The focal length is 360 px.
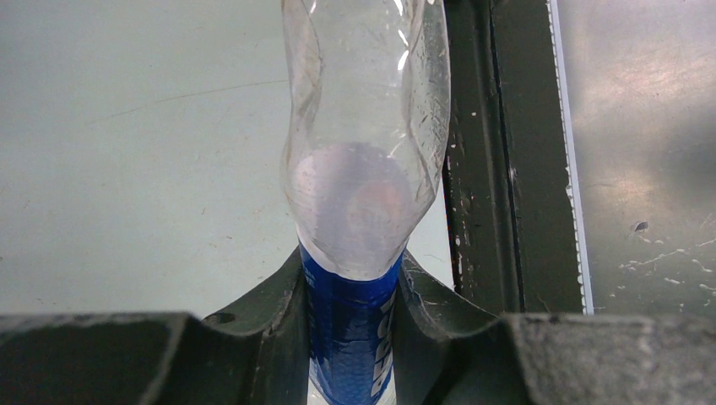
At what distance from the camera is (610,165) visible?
1.184ft

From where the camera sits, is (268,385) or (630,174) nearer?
(268,385)

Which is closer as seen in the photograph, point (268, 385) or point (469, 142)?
point (268, 385)

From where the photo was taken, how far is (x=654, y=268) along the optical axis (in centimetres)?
35.8

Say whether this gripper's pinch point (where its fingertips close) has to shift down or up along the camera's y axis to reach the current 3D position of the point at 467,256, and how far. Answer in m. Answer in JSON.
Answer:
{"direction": "down", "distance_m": 0.035}

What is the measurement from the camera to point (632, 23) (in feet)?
1.196

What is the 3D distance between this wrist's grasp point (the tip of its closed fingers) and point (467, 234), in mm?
239

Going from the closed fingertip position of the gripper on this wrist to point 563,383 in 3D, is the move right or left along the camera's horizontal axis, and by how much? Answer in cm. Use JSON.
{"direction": "right", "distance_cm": 1.9}

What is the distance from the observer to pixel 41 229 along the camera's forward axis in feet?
1.201

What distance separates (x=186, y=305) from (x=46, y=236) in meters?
0.160

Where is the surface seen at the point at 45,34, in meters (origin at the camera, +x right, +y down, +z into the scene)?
(-0.325, -0.175, 0.371)

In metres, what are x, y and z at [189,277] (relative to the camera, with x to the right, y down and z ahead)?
(-0.172, 0.074, 0.364)

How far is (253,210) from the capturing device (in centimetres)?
36.5

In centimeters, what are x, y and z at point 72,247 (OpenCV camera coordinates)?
(-29.3, 4.5, 36.5)

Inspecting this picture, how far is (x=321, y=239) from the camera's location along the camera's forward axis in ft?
0.288

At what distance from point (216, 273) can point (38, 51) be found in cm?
29.5

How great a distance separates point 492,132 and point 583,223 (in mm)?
127

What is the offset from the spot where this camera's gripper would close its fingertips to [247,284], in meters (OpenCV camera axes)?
(-0.111, 0.064, 0.214)

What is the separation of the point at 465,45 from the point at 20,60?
0.456 metres

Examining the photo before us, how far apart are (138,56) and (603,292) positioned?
1.734 ft

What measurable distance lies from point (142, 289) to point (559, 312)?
0.418 metres

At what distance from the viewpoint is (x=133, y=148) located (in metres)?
0.367

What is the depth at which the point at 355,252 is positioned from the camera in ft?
0.289

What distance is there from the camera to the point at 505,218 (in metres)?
0.361

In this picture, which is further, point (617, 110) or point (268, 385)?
point (617, 110)
